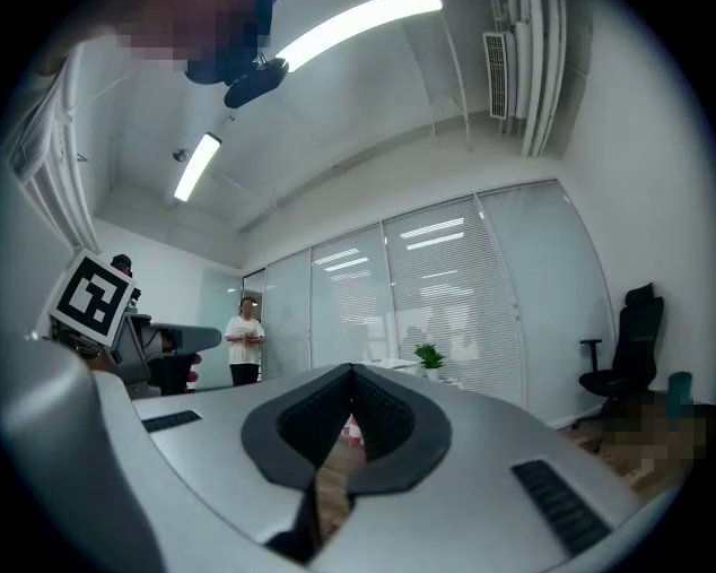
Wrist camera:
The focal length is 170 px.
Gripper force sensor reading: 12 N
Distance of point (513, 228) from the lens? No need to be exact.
4 feet
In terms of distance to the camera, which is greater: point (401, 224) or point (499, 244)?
point (401, 224)
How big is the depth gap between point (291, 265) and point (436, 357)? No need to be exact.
5 feet
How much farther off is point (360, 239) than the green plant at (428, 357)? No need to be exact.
3 feet
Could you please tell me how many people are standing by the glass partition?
There is one person standing by the glass partition.
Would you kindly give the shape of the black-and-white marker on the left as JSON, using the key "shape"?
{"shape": "square"}
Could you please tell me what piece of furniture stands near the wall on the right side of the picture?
It is a black office chair with a headrest.
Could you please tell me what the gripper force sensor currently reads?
The gripper force sensor reads 12 N.
